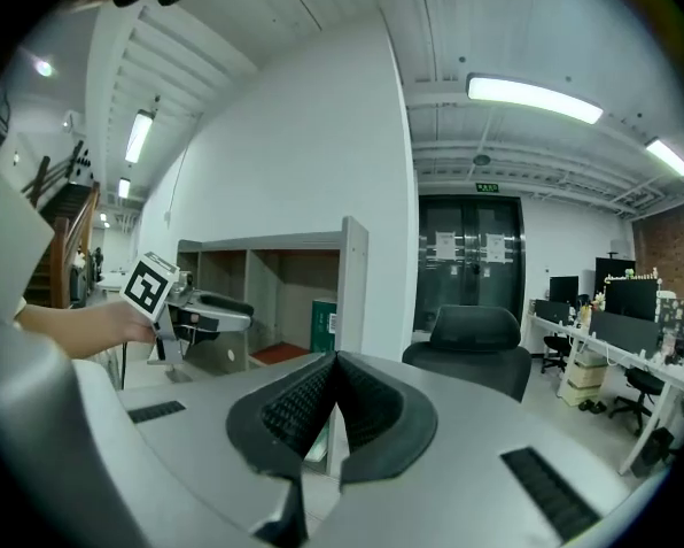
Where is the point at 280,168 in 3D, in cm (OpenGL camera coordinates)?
(-22.4, 38.4, -55.0)

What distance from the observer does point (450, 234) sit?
8.580ft

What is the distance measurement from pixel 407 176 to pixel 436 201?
9.608 ft

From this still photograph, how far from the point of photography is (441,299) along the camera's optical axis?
2705mm

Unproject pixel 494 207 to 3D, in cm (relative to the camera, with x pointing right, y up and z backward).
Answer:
(259.1, 111.3, -227.0)

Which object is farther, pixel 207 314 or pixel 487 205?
pixel 487 205

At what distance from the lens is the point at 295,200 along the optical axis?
0.515 m

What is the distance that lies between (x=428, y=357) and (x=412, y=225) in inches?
20.18

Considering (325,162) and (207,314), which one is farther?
(325,162)

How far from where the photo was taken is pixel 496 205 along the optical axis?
2.249 m

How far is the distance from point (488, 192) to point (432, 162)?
2.867ft

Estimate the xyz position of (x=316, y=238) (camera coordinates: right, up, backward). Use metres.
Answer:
(-0.070, 0.096, -0.458)

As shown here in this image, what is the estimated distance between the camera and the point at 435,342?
617mm

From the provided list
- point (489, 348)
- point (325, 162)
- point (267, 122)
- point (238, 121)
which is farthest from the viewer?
point (238, 121)

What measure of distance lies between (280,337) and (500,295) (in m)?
3.308

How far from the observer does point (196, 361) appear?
687 millimetres

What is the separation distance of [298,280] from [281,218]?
21.8cm

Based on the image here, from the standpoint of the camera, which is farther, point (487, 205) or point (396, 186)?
point (487, 205)

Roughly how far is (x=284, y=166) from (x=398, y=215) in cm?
45.0

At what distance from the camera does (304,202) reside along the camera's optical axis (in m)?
0.500

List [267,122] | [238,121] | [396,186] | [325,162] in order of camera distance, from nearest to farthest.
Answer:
[396,186]
[325,162]
[267,122]
[238,121]

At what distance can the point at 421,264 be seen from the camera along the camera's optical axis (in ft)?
9.308

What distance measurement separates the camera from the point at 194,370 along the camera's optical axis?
1.996 ft
